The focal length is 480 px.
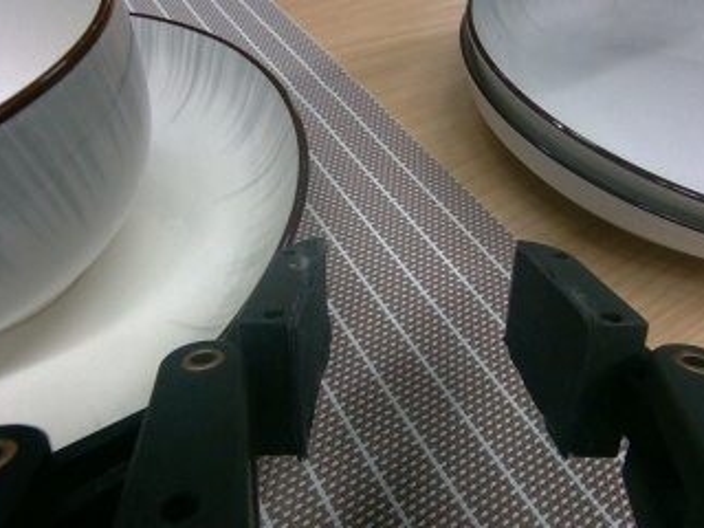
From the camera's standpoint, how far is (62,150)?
8.1 centimetres

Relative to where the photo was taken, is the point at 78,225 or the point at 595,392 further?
the point at 78,225

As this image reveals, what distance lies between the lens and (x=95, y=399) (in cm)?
11.2

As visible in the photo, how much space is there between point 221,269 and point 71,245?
0.043 m

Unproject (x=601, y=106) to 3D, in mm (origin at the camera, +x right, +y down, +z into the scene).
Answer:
(95, -60, 176)

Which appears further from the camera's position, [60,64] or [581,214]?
[581,214]

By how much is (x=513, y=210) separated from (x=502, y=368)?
0.196 ft

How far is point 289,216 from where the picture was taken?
0.369 feet

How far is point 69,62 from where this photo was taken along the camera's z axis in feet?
0.254

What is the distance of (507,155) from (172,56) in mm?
126

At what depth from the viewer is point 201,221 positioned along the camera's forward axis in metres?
0.145

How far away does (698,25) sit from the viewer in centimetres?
20.4

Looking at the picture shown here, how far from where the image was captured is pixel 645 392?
65mm

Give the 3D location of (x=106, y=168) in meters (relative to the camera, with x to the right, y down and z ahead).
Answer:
(-0.047, -0.018, 0.094)

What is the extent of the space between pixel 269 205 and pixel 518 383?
3.24 inches

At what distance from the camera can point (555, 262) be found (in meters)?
0.083

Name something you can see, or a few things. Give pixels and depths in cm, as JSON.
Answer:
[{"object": "bowl", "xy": [9, 130], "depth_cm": 7.1}]
